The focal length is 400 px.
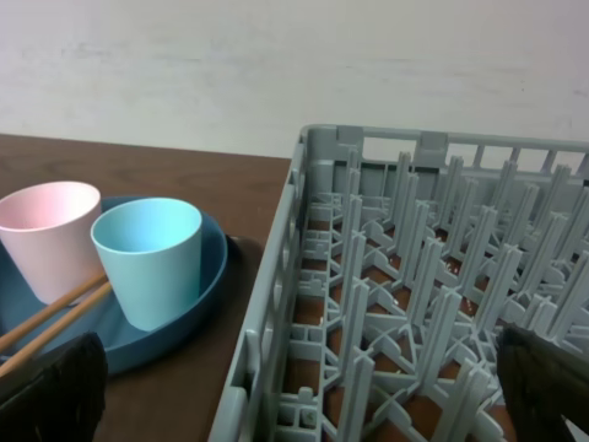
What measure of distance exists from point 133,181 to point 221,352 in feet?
1.069

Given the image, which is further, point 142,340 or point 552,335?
point 552,335

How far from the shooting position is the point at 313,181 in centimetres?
46.4

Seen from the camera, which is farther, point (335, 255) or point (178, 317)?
point (335, 255)

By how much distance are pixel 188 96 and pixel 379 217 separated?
34.2 cm

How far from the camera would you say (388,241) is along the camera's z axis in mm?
404

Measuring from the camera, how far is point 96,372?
0.091 m

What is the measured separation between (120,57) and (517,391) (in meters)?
0.638

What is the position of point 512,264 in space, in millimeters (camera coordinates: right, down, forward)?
(151, 30, 275)

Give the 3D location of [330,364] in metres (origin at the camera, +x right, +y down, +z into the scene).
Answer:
(0.026, 0.101, 0.282)

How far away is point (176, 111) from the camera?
0.605 m

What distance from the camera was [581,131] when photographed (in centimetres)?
53.1

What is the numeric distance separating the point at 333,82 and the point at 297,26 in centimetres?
8.7

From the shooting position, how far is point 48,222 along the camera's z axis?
0.326 m

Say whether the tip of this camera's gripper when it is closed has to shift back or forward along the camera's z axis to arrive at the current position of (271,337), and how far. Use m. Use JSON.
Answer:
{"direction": "forward", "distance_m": 0.129}

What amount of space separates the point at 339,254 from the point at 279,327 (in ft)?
0.498

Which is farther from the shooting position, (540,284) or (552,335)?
(540,284)

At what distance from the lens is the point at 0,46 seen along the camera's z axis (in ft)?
1.947

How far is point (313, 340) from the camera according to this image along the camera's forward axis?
11.76 inches

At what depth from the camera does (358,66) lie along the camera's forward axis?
0.534 metres

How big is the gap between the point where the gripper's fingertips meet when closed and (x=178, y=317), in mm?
193

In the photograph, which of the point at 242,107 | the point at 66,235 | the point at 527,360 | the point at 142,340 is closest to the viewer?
the point at 527,360

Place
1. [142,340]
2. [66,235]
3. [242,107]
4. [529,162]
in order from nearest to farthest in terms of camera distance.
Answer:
[142,340]
[66,235]
[529,162]
[242,107]

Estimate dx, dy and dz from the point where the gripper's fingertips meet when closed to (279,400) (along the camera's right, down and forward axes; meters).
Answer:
(-0.009, 0.079, 0.157)

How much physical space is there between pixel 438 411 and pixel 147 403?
191mm

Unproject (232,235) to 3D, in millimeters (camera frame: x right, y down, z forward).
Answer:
(-67, 15, 433)

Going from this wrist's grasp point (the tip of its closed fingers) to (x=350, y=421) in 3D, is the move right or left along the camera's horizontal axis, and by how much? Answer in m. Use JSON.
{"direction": "right", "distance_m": 0.031}
